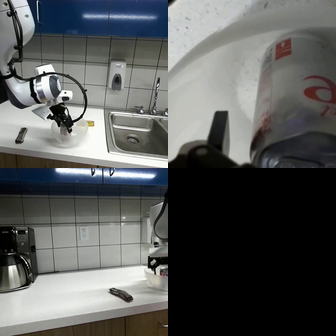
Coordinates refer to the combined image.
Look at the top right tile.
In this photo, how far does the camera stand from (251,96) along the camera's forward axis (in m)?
0.247

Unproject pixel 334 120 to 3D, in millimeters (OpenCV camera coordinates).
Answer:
(36, 16, 128)

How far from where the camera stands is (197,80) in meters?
0.211

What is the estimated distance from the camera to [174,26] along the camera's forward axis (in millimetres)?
218

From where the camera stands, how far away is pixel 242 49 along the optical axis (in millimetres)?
221

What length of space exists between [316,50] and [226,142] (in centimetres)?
8.1

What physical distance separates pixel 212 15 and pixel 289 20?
10.2 cm

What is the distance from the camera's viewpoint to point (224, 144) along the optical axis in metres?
0.133

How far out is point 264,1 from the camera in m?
0.202

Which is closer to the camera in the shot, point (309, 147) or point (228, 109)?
point (309, 147)

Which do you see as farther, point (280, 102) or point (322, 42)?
point (322, 42)

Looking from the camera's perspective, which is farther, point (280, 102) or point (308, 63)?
point (308, 63)

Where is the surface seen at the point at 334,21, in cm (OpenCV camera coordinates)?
(3.2, -2.4, 11.6)

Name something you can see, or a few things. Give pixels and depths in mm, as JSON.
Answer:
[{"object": "bowl", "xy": [182, 107], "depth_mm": 204}, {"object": "can", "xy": [310, 86], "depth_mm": 146}]

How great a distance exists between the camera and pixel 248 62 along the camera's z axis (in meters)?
0.229

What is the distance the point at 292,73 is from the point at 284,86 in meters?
0.012

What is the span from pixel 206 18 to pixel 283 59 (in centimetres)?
7.0

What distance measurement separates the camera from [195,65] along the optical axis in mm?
130
